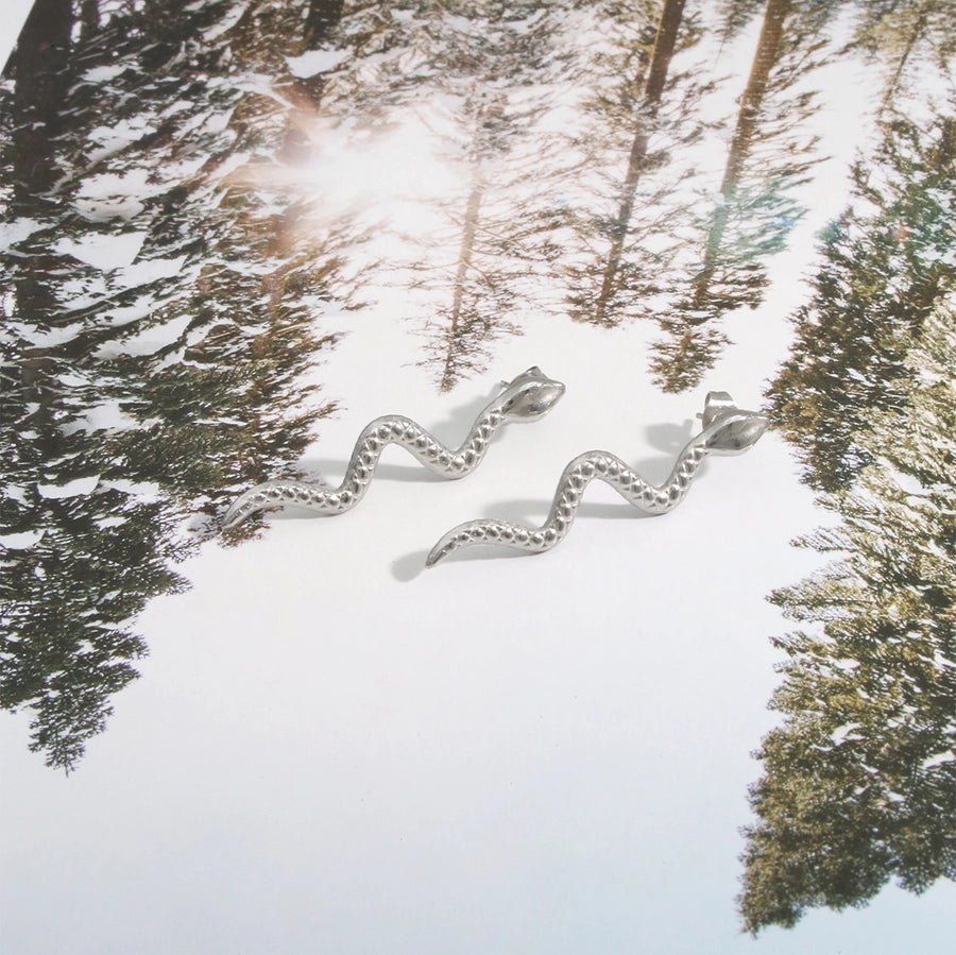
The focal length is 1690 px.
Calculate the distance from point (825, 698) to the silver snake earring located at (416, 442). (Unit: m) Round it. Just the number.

0.04

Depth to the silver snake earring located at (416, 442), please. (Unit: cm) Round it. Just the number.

14

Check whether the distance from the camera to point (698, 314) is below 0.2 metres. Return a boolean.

True

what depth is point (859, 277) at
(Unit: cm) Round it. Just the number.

15

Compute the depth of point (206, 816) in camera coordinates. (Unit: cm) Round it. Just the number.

12

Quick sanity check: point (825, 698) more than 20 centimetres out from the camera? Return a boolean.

False

